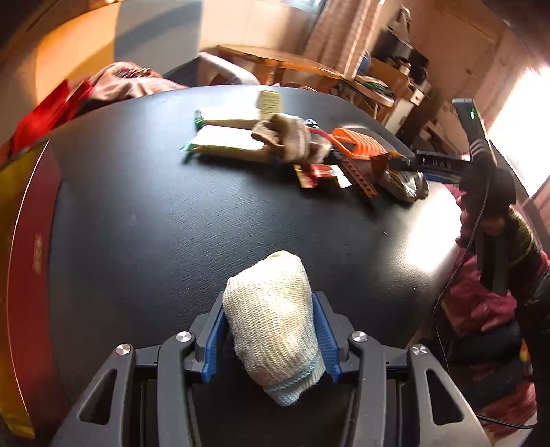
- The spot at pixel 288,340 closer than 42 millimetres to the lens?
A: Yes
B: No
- B
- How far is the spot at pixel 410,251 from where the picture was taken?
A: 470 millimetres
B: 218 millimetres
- B
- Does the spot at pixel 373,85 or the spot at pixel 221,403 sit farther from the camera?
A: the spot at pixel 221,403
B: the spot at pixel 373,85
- B
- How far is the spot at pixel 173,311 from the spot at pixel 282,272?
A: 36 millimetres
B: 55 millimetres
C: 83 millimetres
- C
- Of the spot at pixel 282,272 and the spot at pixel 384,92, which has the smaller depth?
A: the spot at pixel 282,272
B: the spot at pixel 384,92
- A
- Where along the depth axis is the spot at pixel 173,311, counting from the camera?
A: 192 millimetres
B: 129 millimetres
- B
